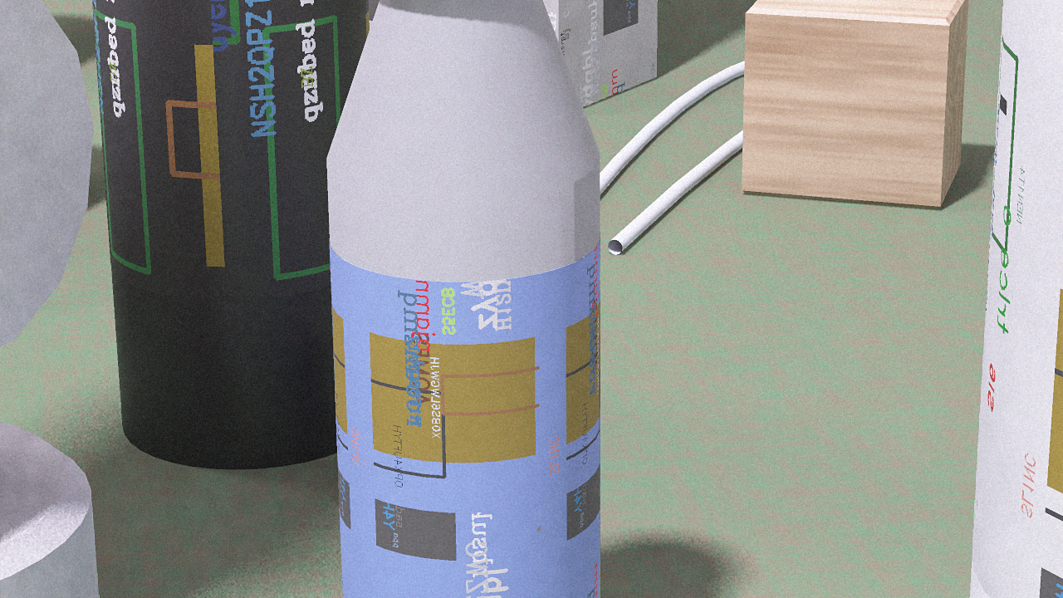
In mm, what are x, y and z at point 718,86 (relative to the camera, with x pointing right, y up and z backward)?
(63, 72, -852)

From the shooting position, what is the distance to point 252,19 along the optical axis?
525mm

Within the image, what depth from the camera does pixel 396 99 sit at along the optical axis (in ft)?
1.354

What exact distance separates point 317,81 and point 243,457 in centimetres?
8.6

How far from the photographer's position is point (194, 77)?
52.8 centimetres

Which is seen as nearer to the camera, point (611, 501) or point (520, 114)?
point (520, 114)

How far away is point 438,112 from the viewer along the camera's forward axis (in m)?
0.410

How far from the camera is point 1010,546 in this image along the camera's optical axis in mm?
401

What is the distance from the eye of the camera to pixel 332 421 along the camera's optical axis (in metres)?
0.564

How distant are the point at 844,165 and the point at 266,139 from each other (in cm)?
24.5

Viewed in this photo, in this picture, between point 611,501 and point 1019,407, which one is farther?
point 611,501

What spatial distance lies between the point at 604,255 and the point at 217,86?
188 millimetres

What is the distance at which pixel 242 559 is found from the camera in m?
0.516

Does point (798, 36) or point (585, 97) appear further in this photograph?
point (585, 97)

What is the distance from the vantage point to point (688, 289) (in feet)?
2.186

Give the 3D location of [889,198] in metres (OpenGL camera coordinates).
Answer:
(0.103, 0.029, -0.729)

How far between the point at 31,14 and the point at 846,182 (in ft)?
1.139
